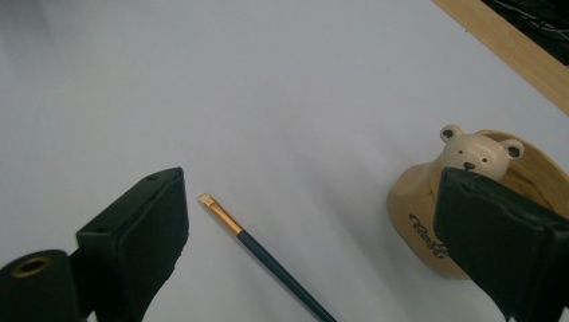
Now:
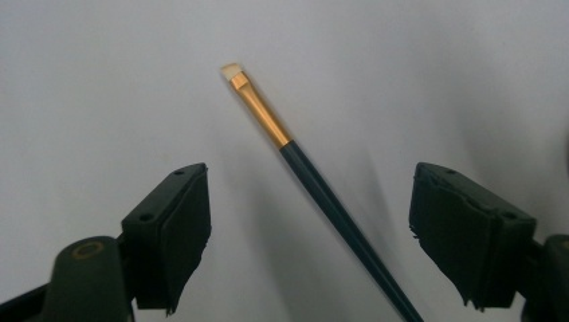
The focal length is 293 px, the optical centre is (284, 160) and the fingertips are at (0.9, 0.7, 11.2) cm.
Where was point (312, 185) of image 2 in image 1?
[259, 253]
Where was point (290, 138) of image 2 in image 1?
[242, 228]
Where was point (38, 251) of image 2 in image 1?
out of view
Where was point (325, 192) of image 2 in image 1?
[267, 256]
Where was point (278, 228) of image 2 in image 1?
[241, 287]
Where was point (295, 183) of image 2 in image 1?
[248, 256]
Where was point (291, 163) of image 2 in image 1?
[244, 241]
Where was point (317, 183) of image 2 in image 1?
[261, 251]
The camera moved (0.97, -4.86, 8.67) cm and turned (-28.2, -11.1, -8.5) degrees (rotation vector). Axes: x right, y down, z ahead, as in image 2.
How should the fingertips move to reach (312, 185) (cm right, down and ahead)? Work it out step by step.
Match in image 1: (259, 253)
Lens distortion: small
Without the rotation = (259, 253) rotated by (28.2, 11.1, 8.5) degrees = (314, 105)
Shift in y = 105 − 185 = -80 px
Pixels from centre = 105 − 160 = -55 px
Depth = (focal length × move down − pixels from centre × move ahead) / shift = (293 × (-4.86) − (-55) × 8.67) / (-80) = (-1423.98 − (-476.85)) / (-80) = -947.13 / (-80) = 11.8 cm
Right of the camera = (x − centre x) × depth / focal length = (312 − 284) × 11.8 / 293 = 1.1 cm
Down from the camera = (y − centre y) × depth / focal length = (185 − 160) × 11.8 / 293 = 1.0 cm
From the fingertips = (right, down, depth) − fingertips = (1.1, 1.0, 11.8) − (0.9, 0.7, 11.2) = (0.2, 0.3, 0.6) cm
Between the fingers? yes
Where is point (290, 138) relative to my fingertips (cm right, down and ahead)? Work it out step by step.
Match in image 1: (242, 228)
Lens distortion: small
Without the rotation = (242, 228) rotated by (28.2, 11.1, 8.5) degrees = (301, 78)
Shift in y = 78 − 138 = -60 px
Pixels from centre = 78 − 160 = -82 px
Depth = (focal length × move down − pixels from centre × move ahead) / shift = (293 × (-4.86) − (-82) × 8.67) / (-60) = (-1423.98 − (-710.94)) / (-60) = -713.04 / (-60) = 11.9 cm
Right of the camera = (x − centre x) × depth / focal length = (290 − 284) × 11.9 / 293 = 0.2 cm
Down from the camera = (y − centre y) × depth / focal length = (138 − 160) × 11.9 / 293 = -0.9 cm
From the fingertips = (right, down, depth) − fingertips = (0.2, -0.9, 11.9) − (0.9, 0.7, 11.2) = (-0.7, -1.6, 0.7) cm
Between the fingers? maybe
